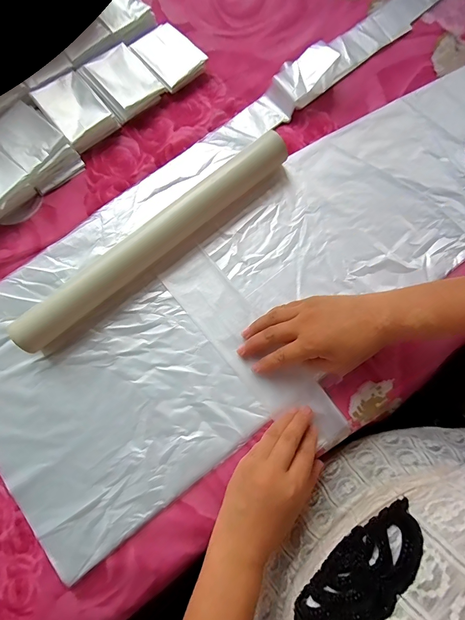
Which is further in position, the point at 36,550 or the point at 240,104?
the point at 240,104

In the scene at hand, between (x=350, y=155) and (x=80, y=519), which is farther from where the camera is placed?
(x=350, y=155)

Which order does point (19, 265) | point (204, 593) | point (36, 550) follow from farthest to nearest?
point (19, 265)
point (36, 550)
point (204, 593)

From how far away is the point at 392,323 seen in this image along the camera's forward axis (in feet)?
0.971

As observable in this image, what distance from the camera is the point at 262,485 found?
287mm

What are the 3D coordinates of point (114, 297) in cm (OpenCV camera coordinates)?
(-13.5, -1.4, 37.8)

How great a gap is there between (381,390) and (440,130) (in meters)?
0.322

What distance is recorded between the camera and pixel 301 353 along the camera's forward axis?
0.313 metres

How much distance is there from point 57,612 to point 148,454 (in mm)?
167

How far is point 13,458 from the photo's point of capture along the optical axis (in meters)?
0.348

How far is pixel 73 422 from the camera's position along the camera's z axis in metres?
0.358

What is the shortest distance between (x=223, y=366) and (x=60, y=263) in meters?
0.225

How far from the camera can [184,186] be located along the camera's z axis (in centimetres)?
40.1

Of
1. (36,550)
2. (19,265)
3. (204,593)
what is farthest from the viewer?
(19,265)

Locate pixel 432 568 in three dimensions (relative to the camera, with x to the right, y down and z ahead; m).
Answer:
(0.116, 0.149, 0.190)

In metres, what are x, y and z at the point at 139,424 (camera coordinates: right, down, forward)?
(-0.100, 0.123, 0.352)

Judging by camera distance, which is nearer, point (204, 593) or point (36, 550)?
point (204, 593)

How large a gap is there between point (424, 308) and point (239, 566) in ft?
0.896

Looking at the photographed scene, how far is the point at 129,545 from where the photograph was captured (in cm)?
33.3

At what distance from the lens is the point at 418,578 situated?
0.191 metres

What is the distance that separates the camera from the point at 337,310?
315 millimetres

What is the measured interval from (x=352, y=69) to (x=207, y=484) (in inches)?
20.81

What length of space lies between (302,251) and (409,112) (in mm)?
227
